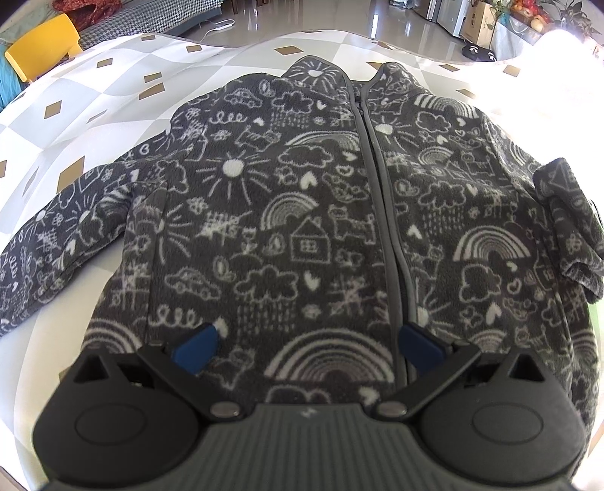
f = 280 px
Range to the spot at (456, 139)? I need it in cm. 24.3 cm.
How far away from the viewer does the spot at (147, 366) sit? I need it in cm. 7.6 cm.
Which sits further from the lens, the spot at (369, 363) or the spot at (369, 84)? The spot at (369, 84).
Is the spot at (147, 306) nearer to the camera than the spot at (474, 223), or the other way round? The spot at (147, 306).
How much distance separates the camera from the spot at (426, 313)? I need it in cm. 15.1 cm.
